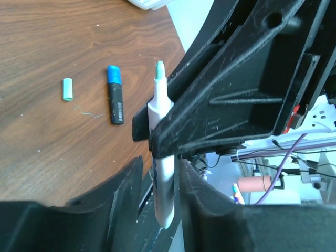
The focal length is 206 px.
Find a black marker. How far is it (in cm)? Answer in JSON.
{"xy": [115, 105], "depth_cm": 35.7}
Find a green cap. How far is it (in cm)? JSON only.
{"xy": [68, 88], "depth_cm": 28.9}
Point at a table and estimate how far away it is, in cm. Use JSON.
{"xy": [53, 42], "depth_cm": 29.2}
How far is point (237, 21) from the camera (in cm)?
10.9
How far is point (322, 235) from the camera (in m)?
0.030
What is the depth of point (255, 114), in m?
0.127
